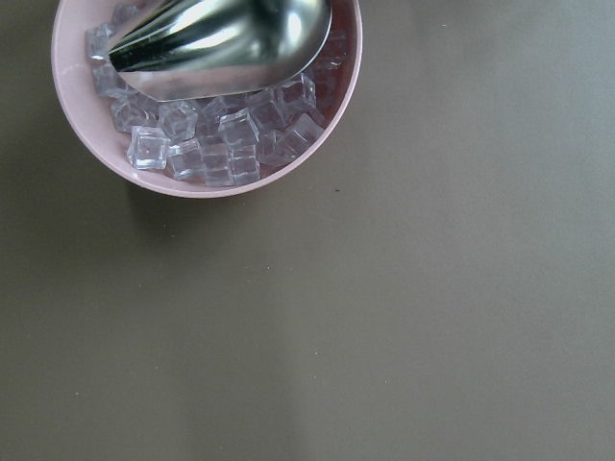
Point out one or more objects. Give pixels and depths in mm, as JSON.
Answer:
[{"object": "metal scoop", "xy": [221, 34], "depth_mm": 273}]

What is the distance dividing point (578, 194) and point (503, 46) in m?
0.134

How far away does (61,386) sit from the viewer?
14.36 inches

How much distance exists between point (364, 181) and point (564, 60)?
18.9 centimetres

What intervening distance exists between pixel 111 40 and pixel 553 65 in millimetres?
335

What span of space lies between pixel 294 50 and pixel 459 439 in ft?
1.015

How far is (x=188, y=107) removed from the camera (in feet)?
1.021

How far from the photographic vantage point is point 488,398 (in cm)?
34.4

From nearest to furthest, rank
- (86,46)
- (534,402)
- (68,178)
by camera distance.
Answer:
1. (86,46)
2. (534,402)
3. (68,178)

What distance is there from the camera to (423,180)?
35.8 centimetres

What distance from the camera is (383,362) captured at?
0.351m

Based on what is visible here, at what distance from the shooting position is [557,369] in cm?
34.3

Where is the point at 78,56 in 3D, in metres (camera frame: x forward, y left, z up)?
(0.302, 0.157, 0.118)

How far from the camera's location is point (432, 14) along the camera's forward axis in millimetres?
367

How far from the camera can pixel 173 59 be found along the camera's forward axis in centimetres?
28.3

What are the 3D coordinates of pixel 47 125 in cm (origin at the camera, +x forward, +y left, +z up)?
(38.1, 22.4, 8.9)

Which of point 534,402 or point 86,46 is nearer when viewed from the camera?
point 86,46

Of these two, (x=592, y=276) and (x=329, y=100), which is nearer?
(x=329, y=100)
